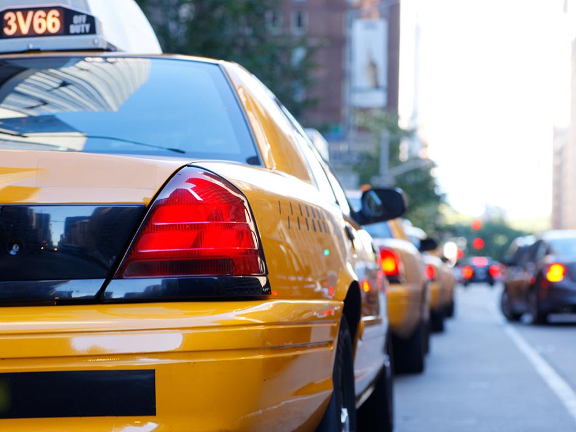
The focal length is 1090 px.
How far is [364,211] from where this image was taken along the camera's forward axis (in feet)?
17.2

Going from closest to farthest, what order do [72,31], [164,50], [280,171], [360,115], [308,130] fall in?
[280,171] → [72,31] → [308,130] → [164,50] → [360,115]

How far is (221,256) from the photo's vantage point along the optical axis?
110 inches

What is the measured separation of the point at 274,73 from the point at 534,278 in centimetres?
976

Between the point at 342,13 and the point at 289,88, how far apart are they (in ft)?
177

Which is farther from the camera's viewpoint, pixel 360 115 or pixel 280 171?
pixel 360 115

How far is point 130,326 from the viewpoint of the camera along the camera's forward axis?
2.57 m

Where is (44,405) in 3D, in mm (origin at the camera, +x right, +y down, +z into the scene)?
(-572, 446, 2551)

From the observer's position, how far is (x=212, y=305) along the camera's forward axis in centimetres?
269

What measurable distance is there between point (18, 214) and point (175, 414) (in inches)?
24.7

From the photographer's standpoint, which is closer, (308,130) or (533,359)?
(533,359)

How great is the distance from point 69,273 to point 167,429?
46 centimetres

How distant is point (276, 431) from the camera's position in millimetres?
2860

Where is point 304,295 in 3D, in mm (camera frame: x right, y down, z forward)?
(45, 225, 3055)

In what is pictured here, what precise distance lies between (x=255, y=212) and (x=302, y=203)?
468mm

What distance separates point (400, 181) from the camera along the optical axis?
60.3 metres

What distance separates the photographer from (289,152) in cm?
369

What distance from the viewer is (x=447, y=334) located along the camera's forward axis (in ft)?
47.7

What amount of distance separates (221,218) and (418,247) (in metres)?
9.11

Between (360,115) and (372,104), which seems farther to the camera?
(360,115)

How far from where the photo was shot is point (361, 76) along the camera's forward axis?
48.6m

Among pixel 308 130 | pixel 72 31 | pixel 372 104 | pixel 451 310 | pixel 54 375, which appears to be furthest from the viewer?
pixel 372 104

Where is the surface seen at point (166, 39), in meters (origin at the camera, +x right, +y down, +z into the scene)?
(-2.45, -3.57, 21.92)
